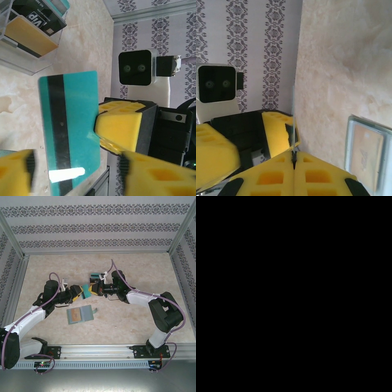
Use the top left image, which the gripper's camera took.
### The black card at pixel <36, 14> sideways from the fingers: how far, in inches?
My estimate is 2.3 inches left.

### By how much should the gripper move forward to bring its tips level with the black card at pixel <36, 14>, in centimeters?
I'd say 18.6 centimeters.

